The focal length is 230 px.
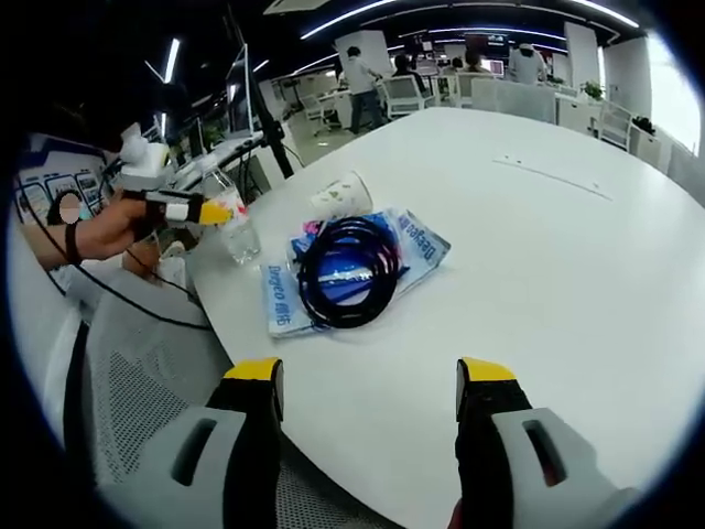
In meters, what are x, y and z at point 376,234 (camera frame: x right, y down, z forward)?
(0.015, -0.026, 0.258)

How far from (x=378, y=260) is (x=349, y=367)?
11.6cm

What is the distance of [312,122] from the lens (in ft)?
13.951

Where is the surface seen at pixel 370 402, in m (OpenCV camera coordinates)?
(0.007, 0.121, 0.167)

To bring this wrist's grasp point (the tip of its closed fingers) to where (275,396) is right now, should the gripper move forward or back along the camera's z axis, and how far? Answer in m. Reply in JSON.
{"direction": "back", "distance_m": 0.049}

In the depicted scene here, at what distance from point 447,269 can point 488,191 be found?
0.629 ft

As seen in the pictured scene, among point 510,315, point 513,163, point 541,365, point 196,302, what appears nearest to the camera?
point 541,365

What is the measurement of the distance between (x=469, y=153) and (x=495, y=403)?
0.530 m

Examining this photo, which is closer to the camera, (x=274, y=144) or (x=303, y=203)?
(x=303, y=203)

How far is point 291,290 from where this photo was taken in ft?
0.863

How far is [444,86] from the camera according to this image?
395.1cm

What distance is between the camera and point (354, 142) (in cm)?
67.9

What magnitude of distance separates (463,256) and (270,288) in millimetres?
228

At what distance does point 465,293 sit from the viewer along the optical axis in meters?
0.221

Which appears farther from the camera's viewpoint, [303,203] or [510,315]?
[303,203]

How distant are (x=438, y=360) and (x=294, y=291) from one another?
0.174 m

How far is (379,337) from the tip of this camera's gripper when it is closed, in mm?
86

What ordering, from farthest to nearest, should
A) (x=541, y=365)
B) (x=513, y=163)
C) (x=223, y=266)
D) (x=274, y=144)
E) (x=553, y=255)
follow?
(x=274, y=144)
(x=513, y=163)
(x=223, y=266)
(x=553, y=255)
(x=541, y=365)

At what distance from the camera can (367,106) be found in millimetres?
3127

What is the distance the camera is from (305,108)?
410.9cm

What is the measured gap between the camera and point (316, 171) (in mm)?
562

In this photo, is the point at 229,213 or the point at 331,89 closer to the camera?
the point at 229,213

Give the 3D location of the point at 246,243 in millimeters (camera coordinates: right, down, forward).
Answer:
(-178, -22, 327)

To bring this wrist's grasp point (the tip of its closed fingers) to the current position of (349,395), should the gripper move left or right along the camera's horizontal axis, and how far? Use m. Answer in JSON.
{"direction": "left", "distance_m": 0.022}

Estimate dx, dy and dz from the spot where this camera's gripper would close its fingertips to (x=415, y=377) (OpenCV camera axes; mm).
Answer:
(34, 46, 47)

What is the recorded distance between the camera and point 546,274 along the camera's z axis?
0.204 metres

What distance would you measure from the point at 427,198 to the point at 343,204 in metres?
0.137
